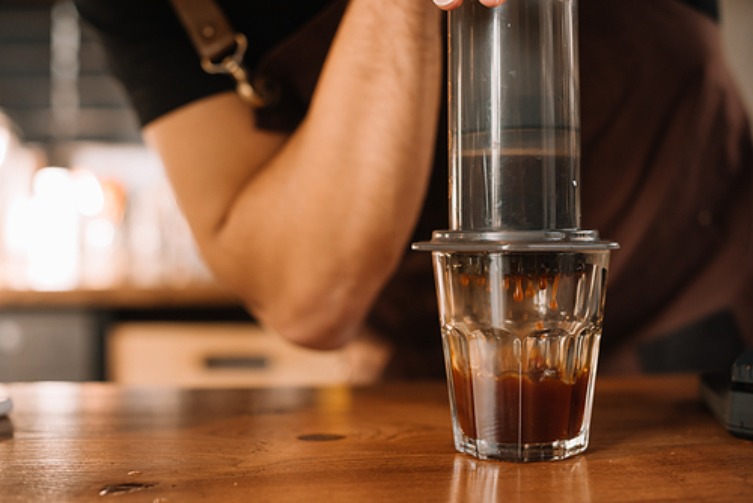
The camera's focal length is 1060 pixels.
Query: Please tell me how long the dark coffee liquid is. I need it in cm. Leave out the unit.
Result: 6.7
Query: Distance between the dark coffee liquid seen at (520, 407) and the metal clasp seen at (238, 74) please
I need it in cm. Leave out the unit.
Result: 35.4
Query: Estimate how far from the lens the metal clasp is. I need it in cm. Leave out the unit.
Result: 77.2
